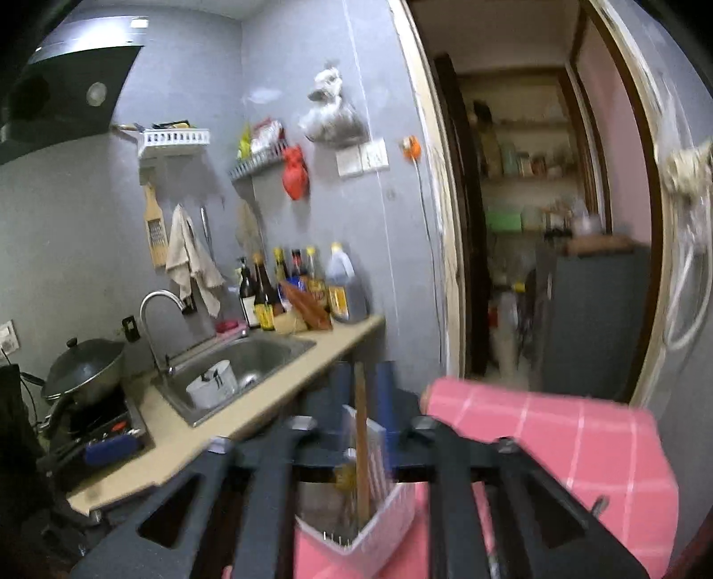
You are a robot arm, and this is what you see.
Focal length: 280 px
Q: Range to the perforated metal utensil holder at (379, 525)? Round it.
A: The depth is 16 centimetres.
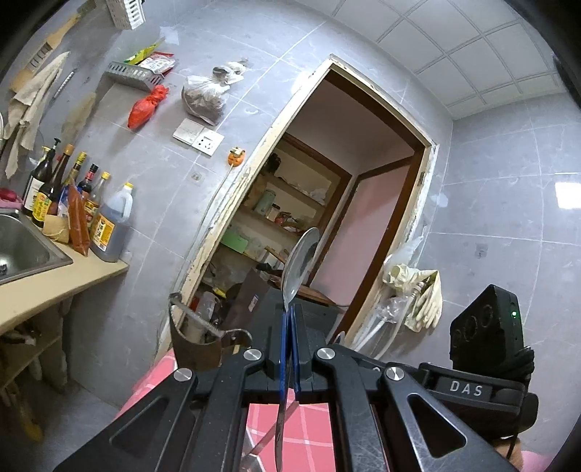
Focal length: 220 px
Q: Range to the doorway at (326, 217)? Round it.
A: The depth is 207 centimetres.
